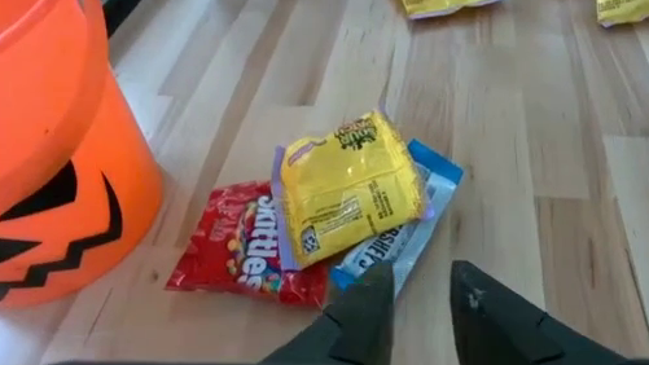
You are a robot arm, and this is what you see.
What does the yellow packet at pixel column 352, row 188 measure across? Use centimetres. 7.2 centimetres or so.
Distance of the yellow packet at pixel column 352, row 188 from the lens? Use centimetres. Around 20.4 centimetres.
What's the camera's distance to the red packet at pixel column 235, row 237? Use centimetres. The red packet at pixel column 235, row 237 sits about 20.3 centimetres away.
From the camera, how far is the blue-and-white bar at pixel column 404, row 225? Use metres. About 0.193 metres.
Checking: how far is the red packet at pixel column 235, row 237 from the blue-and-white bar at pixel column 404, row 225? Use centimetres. Somewhere around 8.3 centimetres.
